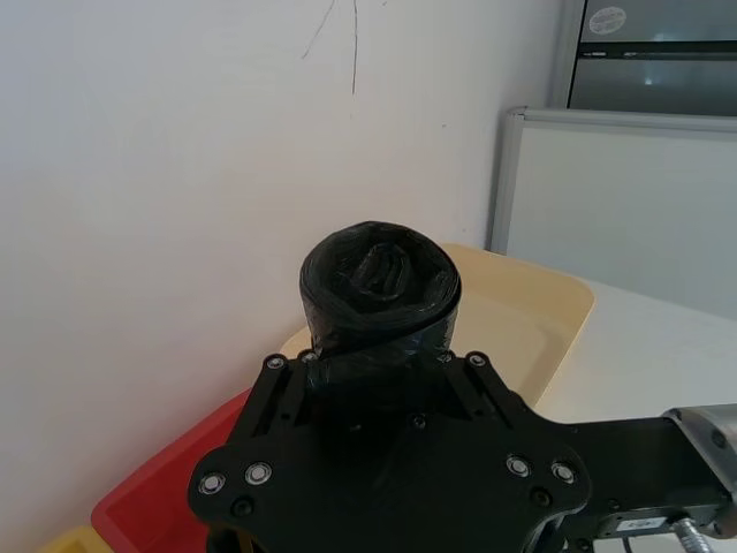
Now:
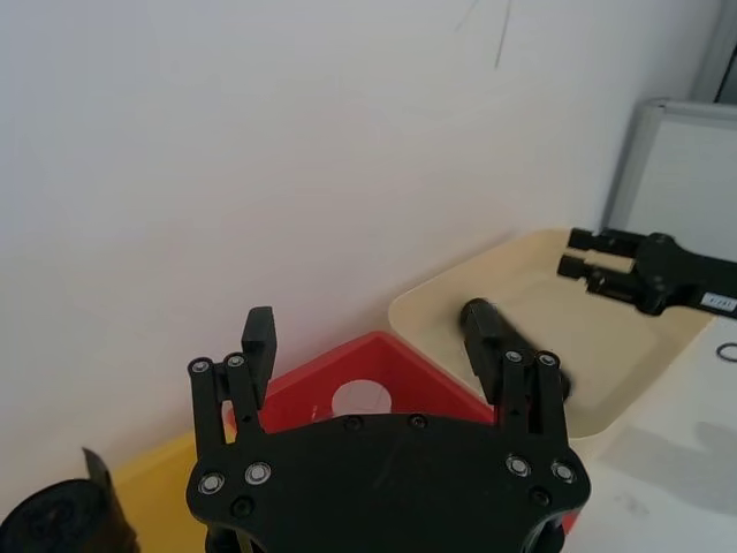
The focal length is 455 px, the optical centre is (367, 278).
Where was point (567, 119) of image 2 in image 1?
[436, 134]
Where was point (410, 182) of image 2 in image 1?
[279, 215]
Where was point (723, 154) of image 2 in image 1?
[578, 155]
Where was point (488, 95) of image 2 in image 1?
[351, 118]
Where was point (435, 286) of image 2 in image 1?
hidden
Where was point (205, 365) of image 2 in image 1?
on the gripper
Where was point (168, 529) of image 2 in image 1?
out of view
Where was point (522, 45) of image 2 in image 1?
[378, 67]
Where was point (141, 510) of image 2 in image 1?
out of view
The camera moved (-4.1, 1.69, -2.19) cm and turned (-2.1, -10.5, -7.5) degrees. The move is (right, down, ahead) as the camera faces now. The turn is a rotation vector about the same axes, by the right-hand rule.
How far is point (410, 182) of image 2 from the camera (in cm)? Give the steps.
Match in image 1: (279, 215)
Lens distortion: small
With the camera's turn undone = (279, 215) rotated by (2.1, 10.5, 7.5) degrees = (373, 194)
Disparity in x = 373 - 410 = -37 px
Pixels from centre = 373 - 367 = 6 px
Depth = (focal length * move right - pixels from centre * move ahead) / disparity = (455 * (-4.1) - 6 * (-2.19)) / (-37) = (-1865.5 - (-13.14)) / (-37) = -1852.36 / (-37) = 50.1 cm
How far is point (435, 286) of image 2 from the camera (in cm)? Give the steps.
Match in image 1: hidden, so can't triangulate
Estimated depth: about 59.4 cm
